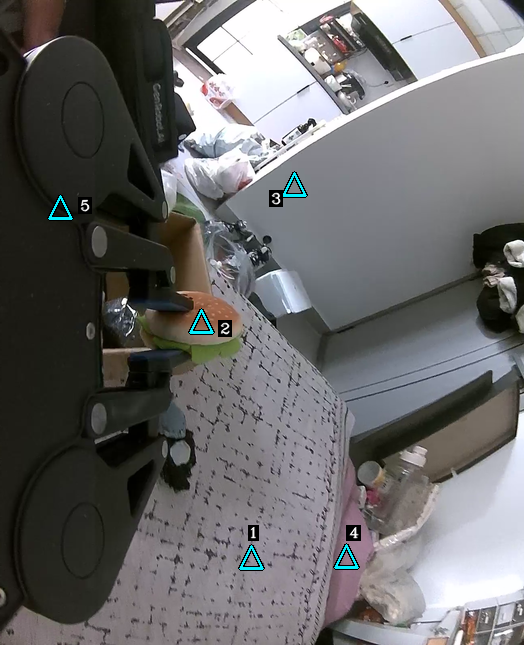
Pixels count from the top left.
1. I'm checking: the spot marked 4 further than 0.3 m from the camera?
Yes
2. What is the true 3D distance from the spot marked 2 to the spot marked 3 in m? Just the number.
1.234
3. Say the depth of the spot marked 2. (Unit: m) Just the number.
0.133
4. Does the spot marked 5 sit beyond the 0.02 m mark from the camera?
Yes
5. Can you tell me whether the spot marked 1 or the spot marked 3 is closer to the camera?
spot marked 1
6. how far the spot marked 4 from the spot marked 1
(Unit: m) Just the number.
0.267
